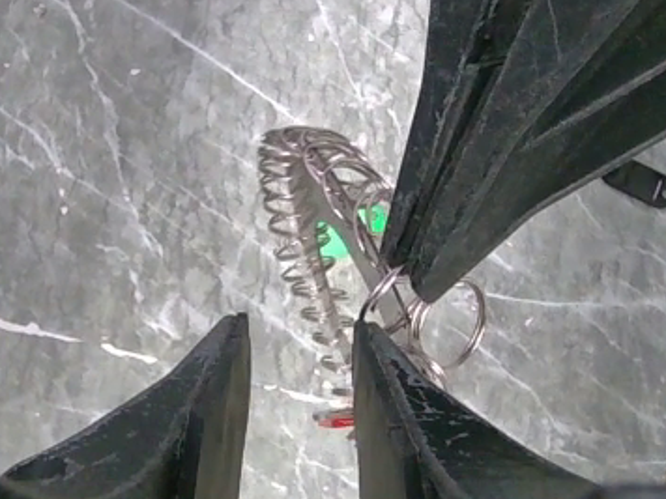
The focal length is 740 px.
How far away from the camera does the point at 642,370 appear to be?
42.3cm

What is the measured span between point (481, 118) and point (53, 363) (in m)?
0.330

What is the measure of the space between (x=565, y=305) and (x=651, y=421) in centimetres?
7.9

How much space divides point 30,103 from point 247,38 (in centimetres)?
13.5

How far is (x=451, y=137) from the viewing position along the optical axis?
0.421 ft

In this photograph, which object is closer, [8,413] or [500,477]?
[500,477]

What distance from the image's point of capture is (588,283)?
0.431 m

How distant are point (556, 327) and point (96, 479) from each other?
383mm

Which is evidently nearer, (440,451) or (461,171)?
(440,451)

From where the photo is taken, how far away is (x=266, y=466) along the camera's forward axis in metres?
0.389

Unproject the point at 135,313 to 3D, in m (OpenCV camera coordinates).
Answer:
(-0.109, 0.035, 0.400)

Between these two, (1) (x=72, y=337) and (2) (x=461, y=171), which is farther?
(1) (x=72, y=337)

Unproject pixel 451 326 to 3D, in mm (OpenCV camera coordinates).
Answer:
(67, 43, 417)

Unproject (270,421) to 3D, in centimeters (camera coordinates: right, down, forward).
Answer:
(-3.4, 9.3, 39.4)

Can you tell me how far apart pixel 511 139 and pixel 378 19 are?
35.9cm

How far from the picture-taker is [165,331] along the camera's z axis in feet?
1.311

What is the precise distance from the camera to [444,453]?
0.083m

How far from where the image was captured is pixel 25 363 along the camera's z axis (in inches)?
15.27

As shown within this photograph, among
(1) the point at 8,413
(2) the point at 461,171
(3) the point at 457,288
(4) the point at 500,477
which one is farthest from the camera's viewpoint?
(3) the point at 457,288

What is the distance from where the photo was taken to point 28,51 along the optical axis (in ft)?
1.410

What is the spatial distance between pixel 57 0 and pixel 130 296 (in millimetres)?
190

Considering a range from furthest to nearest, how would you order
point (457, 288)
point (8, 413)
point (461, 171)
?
point (457, 288) > point (8, 413) > point (461, 171)

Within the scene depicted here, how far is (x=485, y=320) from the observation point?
418mm
